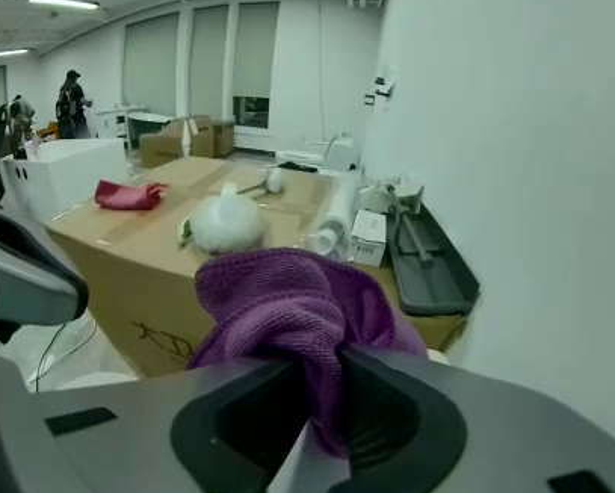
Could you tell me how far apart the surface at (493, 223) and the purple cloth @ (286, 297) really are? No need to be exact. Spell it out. Two hundred ninety-two millimetres
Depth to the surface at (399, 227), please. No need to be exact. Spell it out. Three hundred seventy millimetres
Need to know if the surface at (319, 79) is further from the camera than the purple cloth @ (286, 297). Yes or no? Yes
